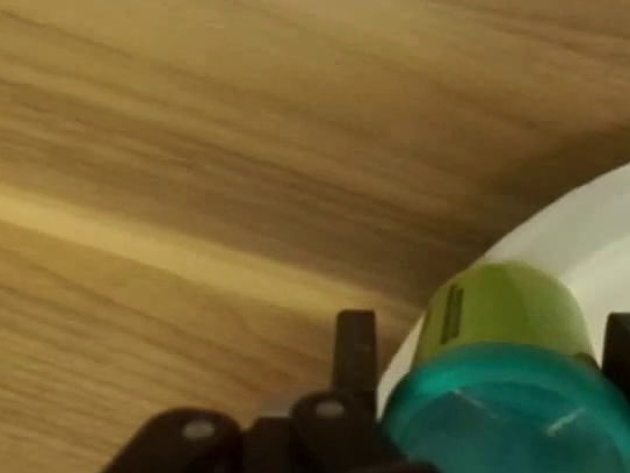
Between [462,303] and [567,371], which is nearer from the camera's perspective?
[567,371]

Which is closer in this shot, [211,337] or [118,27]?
[118,27]

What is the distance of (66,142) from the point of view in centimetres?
22.5

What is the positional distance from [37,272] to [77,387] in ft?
0.119

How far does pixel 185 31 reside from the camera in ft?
0.692

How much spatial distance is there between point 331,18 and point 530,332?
0.304ft

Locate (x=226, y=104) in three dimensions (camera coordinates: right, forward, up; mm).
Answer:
(-22, 215, 33)

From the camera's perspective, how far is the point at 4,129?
22.6cm

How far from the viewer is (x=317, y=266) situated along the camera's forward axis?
0.225 meters

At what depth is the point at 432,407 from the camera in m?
0.149

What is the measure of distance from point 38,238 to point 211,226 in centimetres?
4.9

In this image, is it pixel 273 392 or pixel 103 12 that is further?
pixel 273 392

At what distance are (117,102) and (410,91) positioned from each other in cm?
7.4

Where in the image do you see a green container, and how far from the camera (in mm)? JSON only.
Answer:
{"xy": [516, 403], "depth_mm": 148}

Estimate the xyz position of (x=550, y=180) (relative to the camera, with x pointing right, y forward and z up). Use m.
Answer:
(0.058, 0.209, 0.014)

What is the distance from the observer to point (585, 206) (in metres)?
0.187

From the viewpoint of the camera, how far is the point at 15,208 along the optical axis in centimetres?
23.3

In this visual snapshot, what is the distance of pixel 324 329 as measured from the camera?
23.1 cm
